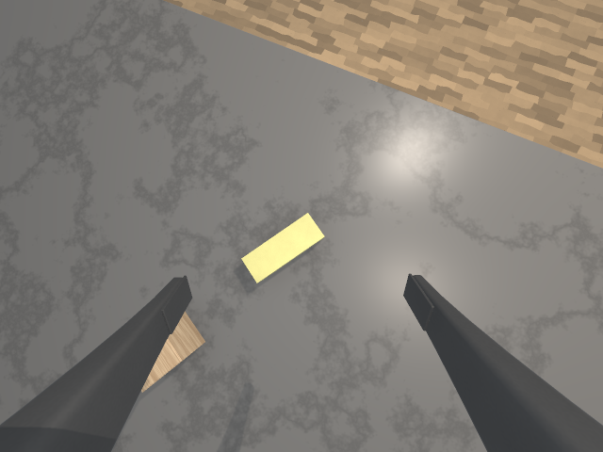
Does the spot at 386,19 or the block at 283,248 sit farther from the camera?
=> spot at 386,19
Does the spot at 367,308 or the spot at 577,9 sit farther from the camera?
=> spot at 577,9
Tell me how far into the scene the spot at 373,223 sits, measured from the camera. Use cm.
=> 31.3
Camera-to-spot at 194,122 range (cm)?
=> 34.7
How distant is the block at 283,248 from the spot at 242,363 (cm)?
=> 16.5
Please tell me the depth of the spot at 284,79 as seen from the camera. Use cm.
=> 34.4
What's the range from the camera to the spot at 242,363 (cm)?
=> 30.5
